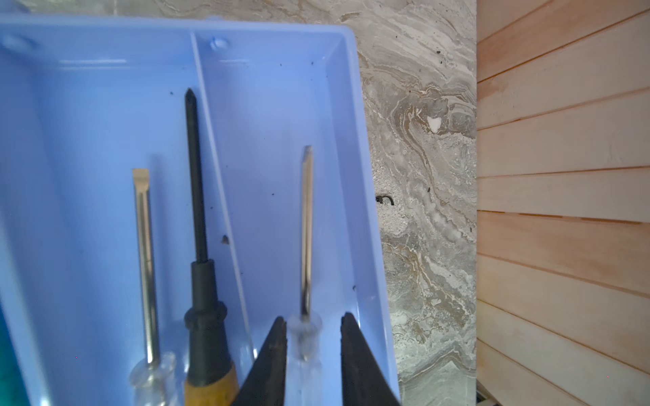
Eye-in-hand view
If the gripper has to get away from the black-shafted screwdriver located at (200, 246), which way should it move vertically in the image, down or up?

down

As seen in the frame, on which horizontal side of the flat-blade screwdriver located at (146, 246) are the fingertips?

right

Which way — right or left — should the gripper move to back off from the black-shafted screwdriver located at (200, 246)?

right

